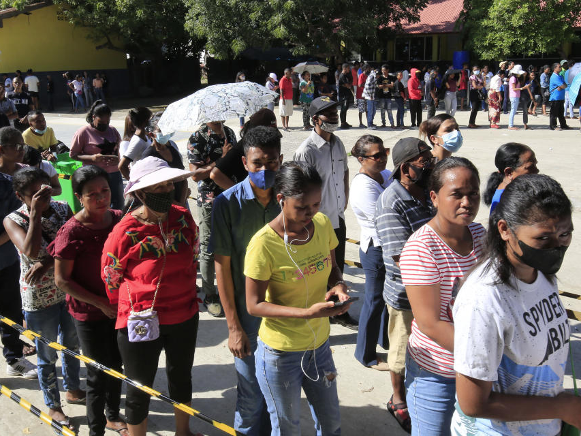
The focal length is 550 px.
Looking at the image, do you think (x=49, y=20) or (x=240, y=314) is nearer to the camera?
(x=240, y=314)

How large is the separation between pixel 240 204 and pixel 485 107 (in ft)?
67.4

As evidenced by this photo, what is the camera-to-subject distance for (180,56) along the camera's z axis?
3258cm

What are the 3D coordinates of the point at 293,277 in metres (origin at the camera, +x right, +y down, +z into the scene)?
(0.01, 0.31, 2.84)

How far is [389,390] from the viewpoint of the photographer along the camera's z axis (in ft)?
13.9

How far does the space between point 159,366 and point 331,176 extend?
232 centimetres

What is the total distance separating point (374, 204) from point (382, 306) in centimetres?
81

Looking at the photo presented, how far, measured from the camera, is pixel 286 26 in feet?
75.4

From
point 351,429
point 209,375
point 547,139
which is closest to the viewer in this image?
point 351,429

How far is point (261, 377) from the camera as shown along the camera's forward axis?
9.47 feet

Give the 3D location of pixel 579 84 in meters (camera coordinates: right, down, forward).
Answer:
(8.03, -3.73, 15.43)

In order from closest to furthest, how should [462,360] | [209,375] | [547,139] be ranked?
[462,360] → [209,375] → [547,139]

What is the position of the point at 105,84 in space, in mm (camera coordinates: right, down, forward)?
(-9207, -6616, 26903)

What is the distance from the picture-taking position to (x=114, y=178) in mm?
6671

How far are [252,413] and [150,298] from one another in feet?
3.02

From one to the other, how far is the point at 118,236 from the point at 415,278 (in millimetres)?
1663

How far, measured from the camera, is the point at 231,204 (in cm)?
334

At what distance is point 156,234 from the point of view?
3.15m

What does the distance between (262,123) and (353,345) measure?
214cm

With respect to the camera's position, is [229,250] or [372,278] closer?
[229,250]

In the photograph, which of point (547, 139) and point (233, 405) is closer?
point (233, 405)

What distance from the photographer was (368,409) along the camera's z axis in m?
4.01

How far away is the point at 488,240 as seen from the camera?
2.05 meters
